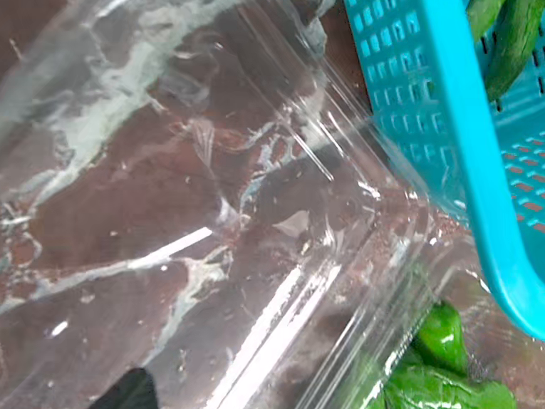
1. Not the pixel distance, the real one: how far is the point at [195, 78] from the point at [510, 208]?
about 131 mm
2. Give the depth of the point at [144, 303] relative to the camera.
about 199 mm
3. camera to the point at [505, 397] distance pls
about 220 mm
